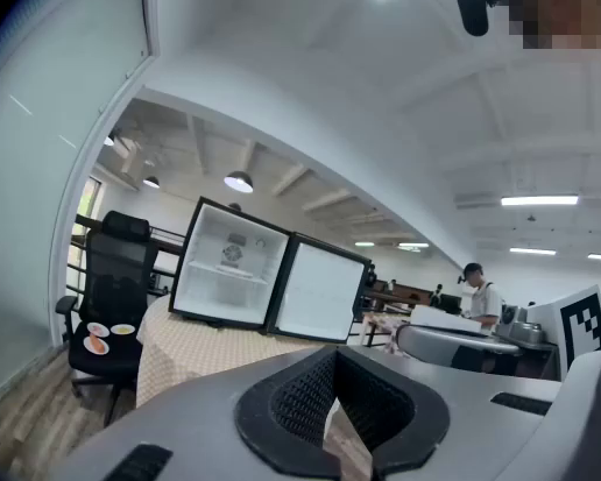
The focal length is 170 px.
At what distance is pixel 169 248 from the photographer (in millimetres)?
1333

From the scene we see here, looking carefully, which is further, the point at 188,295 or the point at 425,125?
the point at 425,125

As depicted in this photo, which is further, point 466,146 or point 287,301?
point 466,146

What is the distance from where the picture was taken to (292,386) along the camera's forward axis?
0.07 m

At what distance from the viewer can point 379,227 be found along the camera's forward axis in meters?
4.97

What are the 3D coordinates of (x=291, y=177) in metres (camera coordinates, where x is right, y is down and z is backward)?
(-0.251, -1.646, -4.575)

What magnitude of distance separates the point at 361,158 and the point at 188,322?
2.27 metres

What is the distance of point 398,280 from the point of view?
192.82 inches

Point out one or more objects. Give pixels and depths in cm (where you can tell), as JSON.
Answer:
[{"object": "fridge", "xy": [234, 270], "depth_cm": 80.2}, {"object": "person", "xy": [485, 299]}]

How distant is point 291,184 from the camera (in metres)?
4.96

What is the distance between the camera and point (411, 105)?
1.94 meters

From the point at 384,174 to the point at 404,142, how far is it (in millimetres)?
904

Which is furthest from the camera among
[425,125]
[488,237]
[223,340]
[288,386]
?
[488,237]

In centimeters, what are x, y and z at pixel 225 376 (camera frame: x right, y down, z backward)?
(-3.6, 5.8, -6.3)

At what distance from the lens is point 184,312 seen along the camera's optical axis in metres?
0.62

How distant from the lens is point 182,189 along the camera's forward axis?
4300 millimetres

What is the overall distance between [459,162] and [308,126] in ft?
9.41

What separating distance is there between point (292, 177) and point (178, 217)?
10.067 ft
